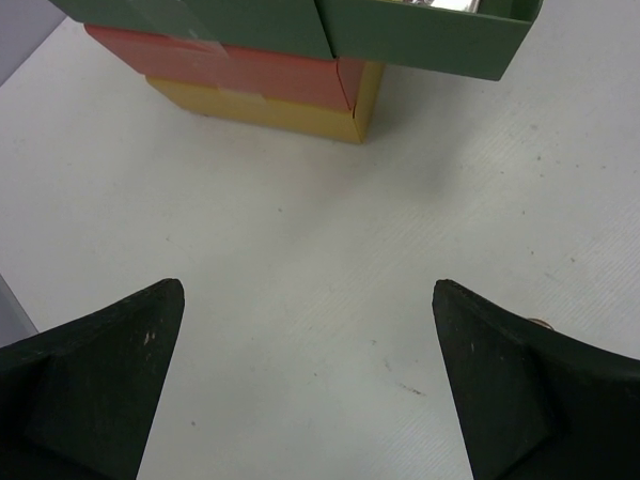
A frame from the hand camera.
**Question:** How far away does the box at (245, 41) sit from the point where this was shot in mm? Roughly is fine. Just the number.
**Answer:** 257

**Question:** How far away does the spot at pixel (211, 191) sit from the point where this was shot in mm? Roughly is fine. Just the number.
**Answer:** 430

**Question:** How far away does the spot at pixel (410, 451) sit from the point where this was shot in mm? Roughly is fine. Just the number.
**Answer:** 354

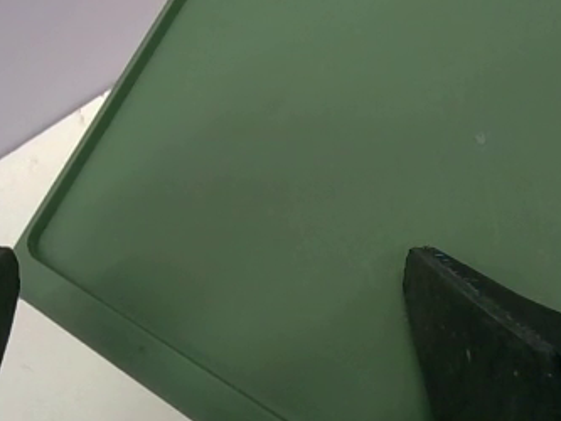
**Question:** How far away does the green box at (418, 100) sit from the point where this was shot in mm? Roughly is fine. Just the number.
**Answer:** 167

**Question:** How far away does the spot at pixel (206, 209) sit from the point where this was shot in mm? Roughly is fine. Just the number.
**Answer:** 173

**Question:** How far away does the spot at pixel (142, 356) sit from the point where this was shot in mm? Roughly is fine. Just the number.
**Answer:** 165

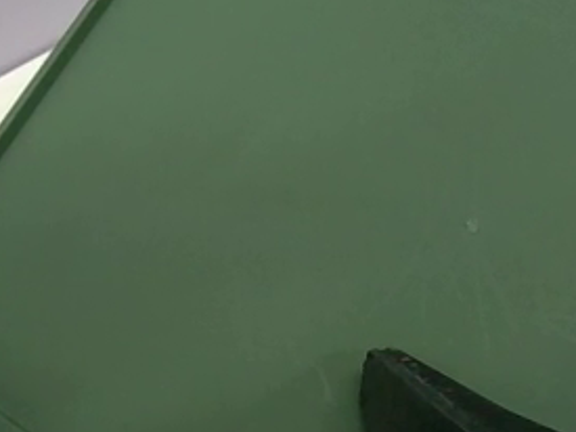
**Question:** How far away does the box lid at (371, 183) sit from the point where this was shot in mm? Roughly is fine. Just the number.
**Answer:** 172

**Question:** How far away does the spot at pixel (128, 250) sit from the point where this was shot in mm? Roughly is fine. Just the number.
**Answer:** 169

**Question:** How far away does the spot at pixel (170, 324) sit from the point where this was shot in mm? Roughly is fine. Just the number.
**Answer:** 162

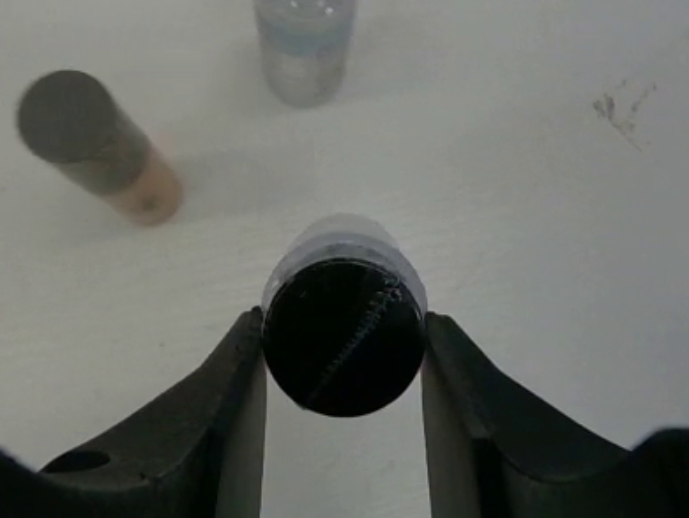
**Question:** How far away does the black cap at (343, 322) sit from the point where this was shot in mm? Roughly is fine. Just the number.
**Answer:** 129

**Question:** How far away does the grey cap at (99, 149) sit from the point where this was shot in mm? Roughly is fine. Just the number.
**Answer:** 215

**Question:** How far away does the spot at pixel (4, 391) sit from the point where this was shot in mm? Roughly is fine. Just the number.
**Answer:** 309

